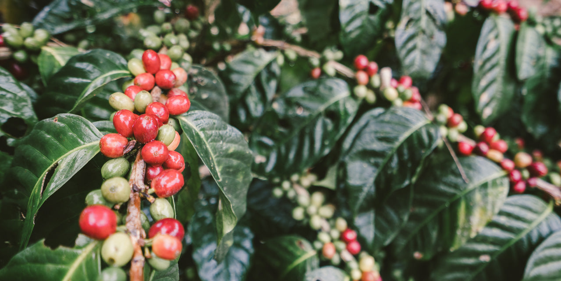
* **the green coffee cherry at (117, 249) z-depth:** 117 millimetres.
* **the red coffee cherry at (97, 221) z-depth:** 118 millimetres.
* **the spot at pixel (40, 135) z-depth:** 168 millimetres.
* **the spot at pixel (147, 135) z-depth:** 147 millimetres.
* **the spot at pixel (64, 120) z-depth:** 163 millimetres.
